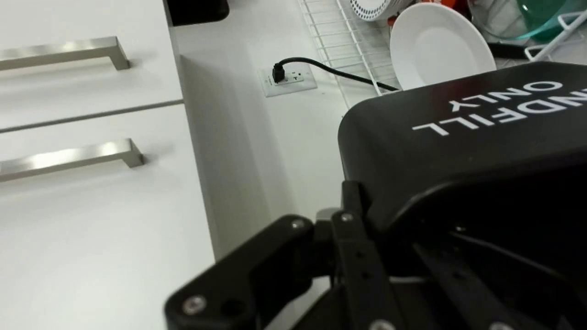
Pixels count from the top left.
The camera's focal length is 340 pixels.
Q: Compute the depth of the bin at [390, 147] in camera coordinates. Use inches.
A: About 5.6 inches.
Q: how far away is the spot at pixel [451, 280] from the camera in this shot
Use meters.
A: About 0.090 meters.
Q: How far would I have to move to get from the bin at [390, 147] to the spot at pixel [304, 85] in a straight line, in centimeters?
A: About 60.7 centimeters.
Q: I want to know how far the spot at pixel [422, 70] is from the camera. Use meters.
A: About 0.601 meters.
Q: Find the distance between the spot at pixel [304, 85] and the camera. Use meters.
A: About 0.727 meters.
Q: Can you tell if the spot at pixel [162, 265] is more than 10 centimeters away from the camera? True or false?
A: True.
